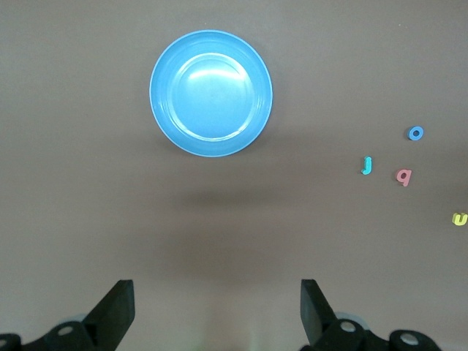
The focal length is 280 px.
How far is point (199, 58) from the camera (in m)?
0.457
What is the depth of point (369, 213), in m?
0.550
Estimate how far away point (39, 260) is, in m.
0.574
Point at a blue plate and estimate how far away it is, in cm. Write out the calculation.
Position in the image: (210, 93)
Opposite edges: (190, 32), (230, 153)
Span in the image = sqrt((230 - 190)^2 + (153 - 32)^2) = 127 px
Actual span: about 19.8 cm
Distance from the camera = focal length * actual span / span in the image = 280 * 19.8 / 127 = 43.7 cm
